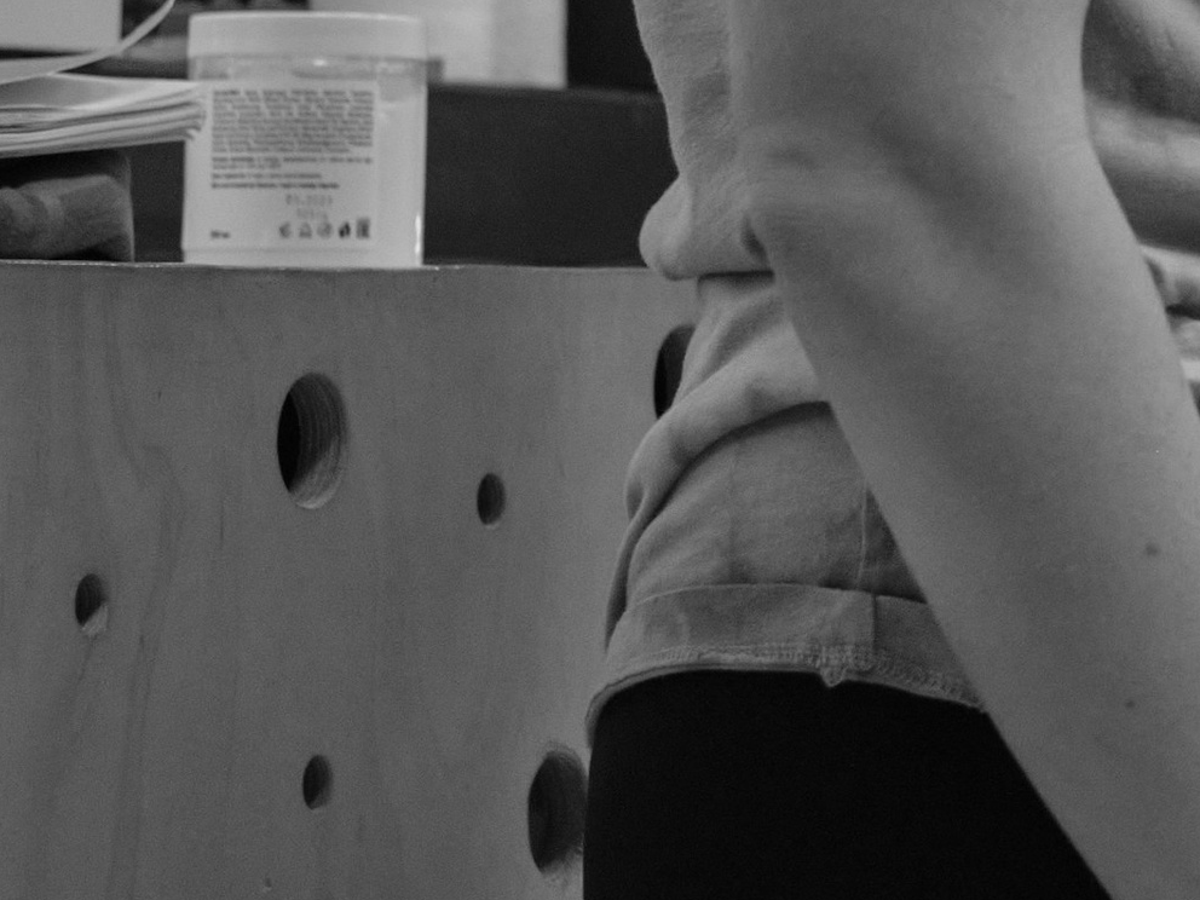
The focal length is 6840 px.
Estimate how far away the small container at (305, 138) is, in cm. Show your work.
Opposite edges: (313, 9), (311, 265)
True size ~ 7.3 cm
Size in the image = sqrt((313 - 311)**2 + (265 - 9)**2) = 256 px
Depth = focal length * true size / size in the image = 6840 * 7.3 / 256 = 195.0 cm
